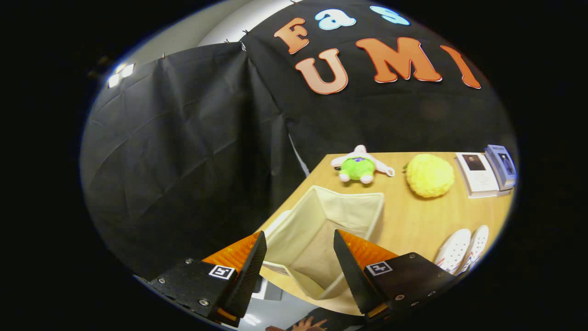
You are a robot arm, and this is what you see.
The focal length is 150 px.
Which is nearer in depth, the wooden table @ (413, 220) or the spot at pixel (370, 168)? wooden table @ (413, 220)
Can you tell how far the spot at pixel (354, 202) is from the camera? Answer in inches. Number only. 13.0
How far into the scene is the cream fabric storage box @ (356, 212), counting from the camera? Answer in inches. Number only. 13.7
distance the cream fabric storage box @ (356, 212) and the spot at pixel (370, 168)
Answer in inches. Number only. 9.9
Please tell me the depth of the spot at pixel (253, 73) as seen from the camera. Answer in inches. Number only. 33.5
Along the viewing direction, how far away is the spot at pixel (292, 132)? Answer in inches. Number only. 44.9
